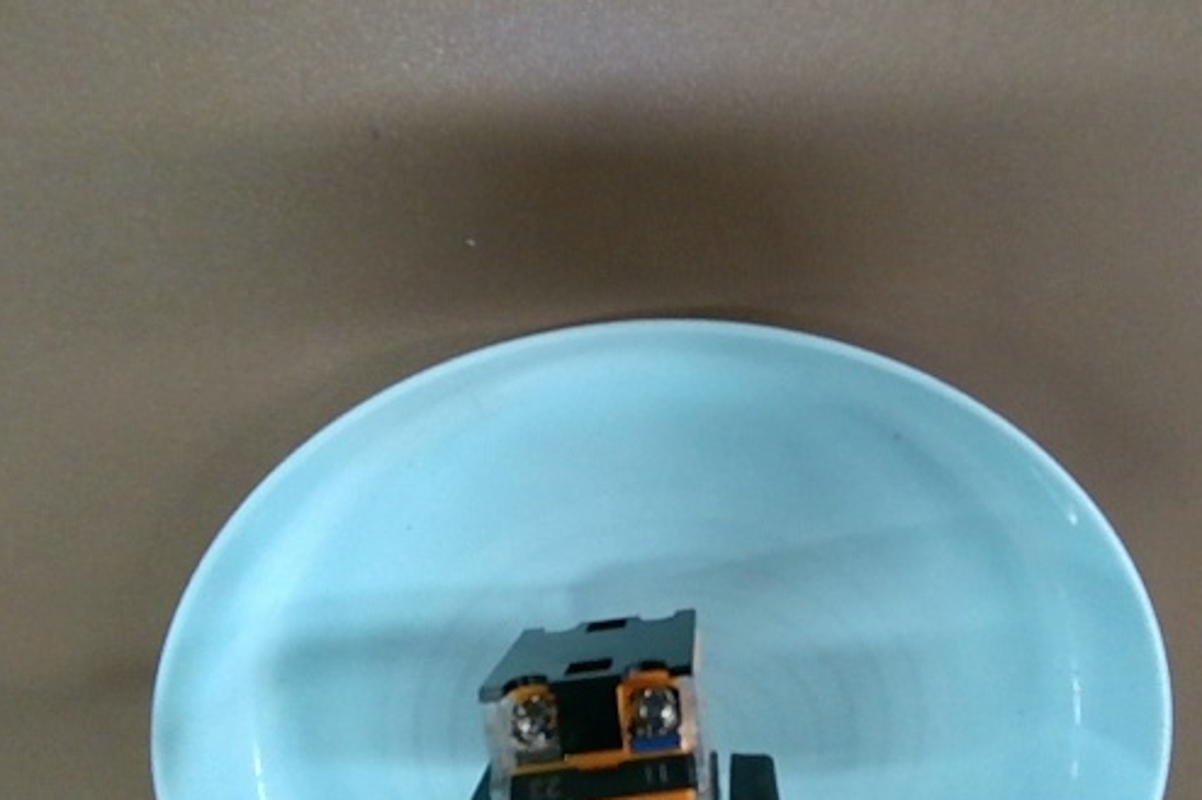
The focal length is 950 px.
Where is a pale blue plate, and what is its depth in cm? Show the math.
Pixel: (925, 618)
Edges: (185, 595), (1161, 647)
Apparent span = sqrt((1161 - 185)^2 + (647 - 595)^2) = 977 px
True span: about 16.6 cm
Depth = focal length * true span / apparent span = 950 * 16.6 / 977 = 16.1 cm
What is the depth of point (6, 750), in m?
0.181
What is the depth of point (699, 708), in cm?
13.1
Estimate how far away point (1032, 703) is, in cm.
17.9
